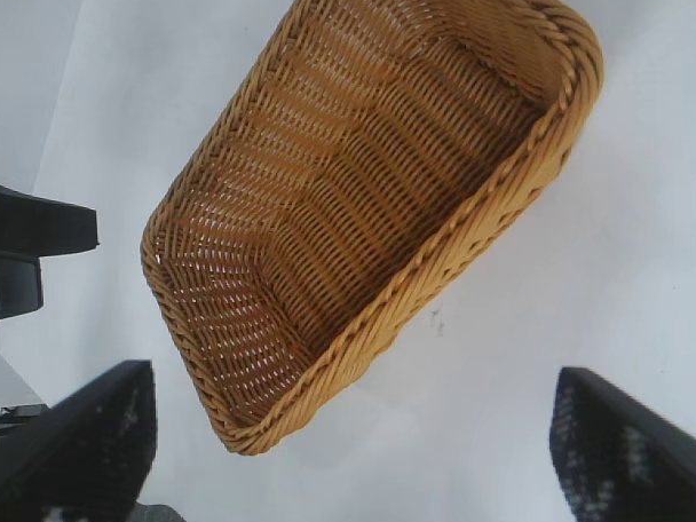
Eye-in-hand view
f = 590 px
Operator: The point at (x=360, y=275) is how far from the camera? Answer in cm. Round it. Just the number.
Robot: 38
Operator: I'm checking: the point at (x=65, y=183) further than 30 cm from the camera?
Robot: yes
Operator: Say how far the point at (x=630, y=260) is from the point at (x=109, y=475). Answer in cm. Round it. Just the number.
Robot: 26
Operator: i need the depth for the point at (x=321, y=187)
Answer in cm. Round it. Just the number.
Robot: 41
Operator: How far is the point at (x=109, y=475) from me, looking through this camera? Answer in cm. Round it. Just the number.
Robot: 10
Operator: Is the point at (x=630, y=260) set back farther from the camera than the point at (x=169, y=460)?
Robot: no
